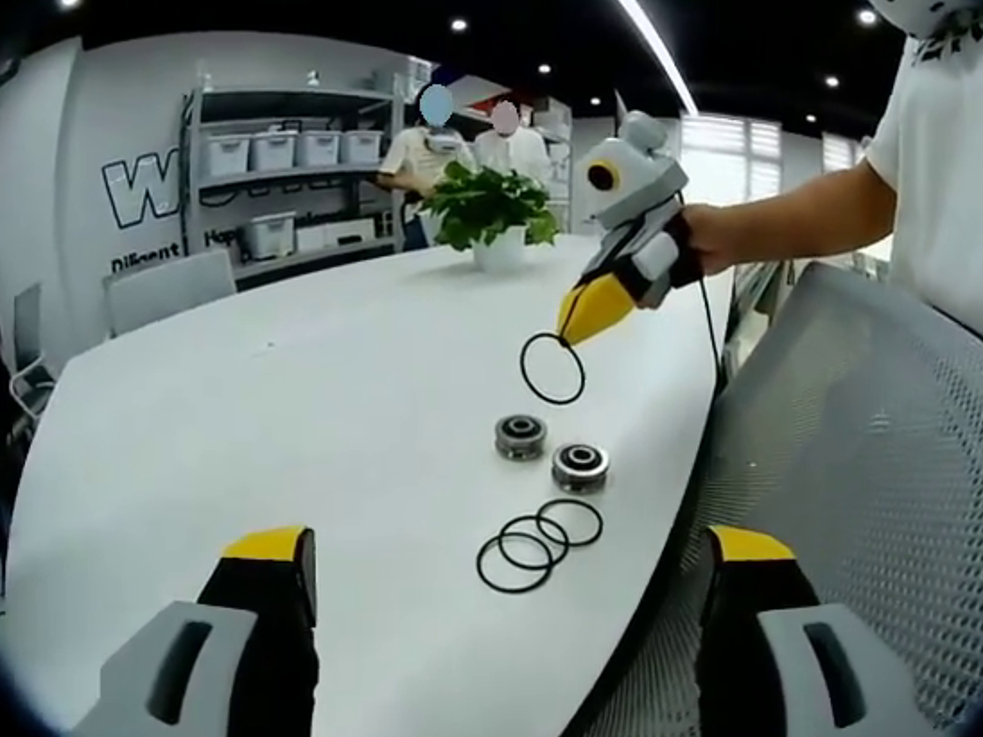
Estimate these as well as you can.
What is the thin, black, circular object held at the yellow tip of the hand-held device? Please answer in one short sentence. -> It is a thin black ring that resembles a rubber O-ring.
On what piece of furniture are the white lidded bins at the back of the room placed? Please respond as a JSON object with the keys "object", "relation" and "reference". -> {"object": "white lidded bins", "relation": "on", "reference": "grey shelving unit"}
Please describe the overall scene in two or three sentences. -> The photograph shows a room with a dark ceiling, pale walls and a large white table, seen from a camera mounted above two gripper jaws. A person at the right reaches over the table with a hand-held device, while several small parts lie on the tabletop. Two other people, whose faces are obscured by coloured ovals, are visible in the background near a shelving unit.
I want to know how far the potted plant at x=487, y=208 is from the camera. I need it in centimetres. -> Its depth is about 90.4 cm.
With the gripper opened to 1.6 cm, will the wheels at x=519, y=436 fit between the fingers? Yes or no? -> No
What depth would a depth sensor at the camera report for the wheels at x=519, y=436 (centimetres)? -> The depth is 29.3 cm.
